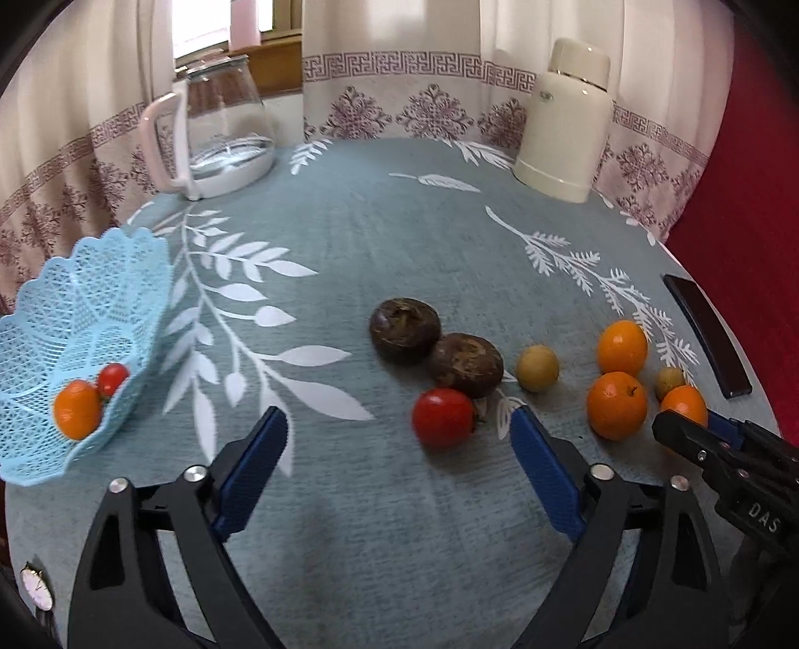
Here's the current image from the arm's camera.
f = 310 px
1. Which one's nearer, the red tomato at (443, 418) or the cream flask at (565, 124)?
red tomato
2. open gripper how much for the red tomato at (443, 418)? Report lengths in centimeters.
2.9
